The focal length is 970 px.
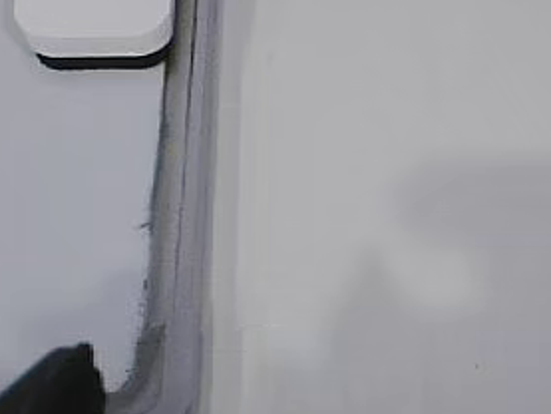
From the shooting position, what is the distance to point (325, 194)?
1.215 feet

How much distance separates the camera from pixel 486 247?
0.354 m

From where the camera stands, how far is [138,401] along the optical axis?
31.0 cm

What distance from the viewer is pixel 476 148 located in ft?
1.255

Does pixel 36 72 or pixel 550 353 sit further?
pixel 36 72

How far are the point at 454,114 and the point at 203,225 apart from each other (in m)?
0.114

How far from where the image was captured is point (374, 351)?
330mm

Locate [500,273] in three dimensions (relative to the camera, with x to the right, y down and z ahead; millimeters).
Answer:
(81, 24, 346)

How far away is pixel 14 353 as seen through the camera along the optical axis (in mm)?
328

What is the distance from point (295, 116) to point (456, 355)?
0.122 meters

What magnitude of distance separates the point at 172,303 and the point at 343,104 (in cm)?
11.7

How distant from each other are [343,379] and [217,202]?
8.6 centimetres

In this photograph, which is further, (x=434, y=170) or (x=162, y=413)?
(x=434, y=170)

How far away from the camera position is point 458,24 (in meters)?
0.426

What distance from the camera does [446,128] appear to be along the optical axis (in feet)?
1.278

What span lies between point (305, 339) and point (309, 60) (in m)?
0.134

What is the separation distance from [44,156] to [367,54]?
0.458 ft

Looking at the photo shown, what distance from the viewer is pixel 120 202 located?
36.2 centimetres

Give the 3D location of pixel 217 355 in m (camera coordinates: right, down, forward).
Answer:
(-0.019, 0.050, 0.330)

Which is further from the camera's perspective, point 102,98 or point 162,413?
point 102,98

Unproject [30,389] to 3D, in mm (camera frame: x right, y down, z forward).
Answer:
(-25, 19, 104)
